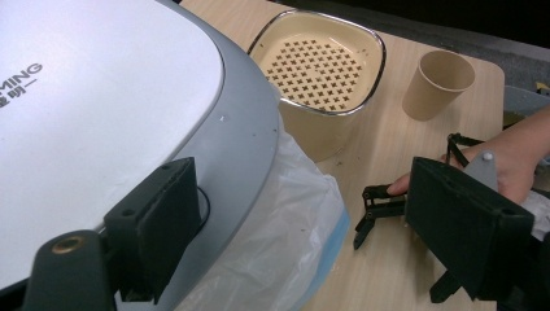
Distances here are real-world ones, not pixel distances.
> What distance is there between pixel (x=18, y=145) and pixel (x=470, y=17)?
1563 millimetres
> Please tell me the depth of pixel (x=310, y=253) as seen from the camera.
137 millimetres
> Roughly how much farther back than pixel (x=465, y=182) is pixel (x=470, y=17)?
1138 millimetres
> Checking: how far is pixel (x=18, y=145) from my camera right now?
114 millimetres
> From the camera, how far is pixel (x=253, y=264)?
125 millimetres
> Could you estimate how far pixel (x=470, y=215) is from the camera?
61 millimetres
> Say whether pixel (x=152, y=119) is located less than 80 millimetres from the camera that shot this. Return a boolean.
false
